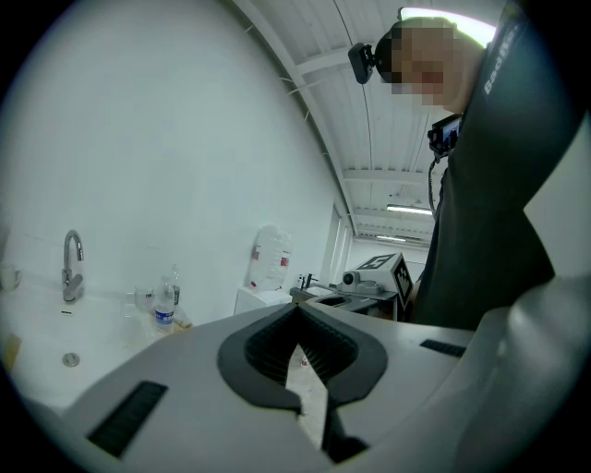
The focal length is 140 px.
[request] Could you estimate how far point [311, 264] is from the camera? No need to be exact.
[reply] 83 inches.
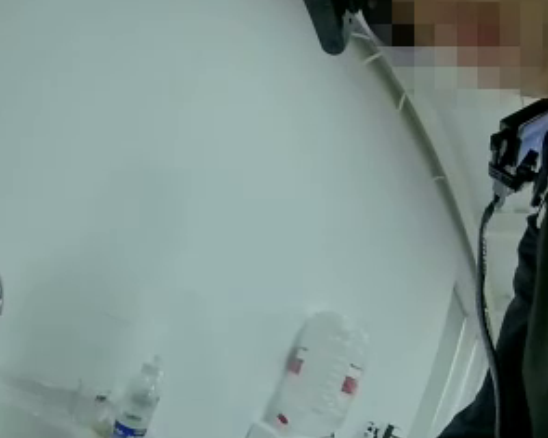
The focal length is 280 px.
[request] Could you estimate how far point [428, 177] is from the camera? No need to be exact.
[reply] 80 inches.
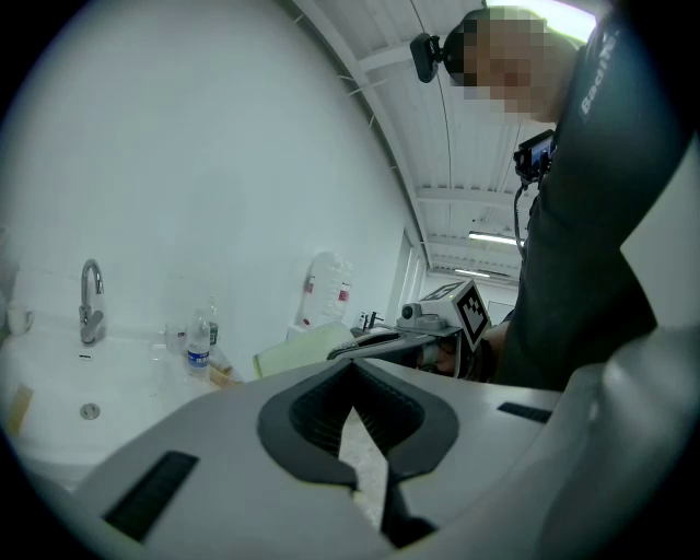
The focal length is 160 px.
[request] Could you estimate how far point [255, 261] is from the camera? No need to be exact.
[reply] 28 inches.
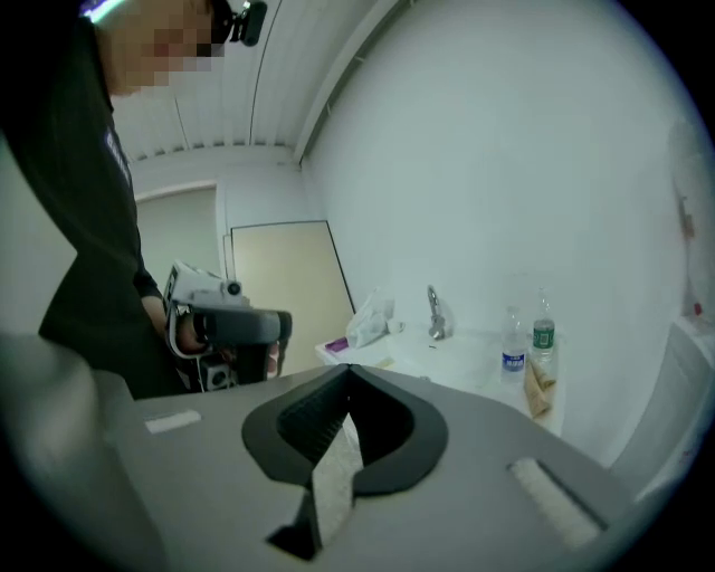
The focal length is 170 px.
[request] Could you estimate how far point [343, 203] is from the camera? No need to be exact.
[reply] 51 inches.
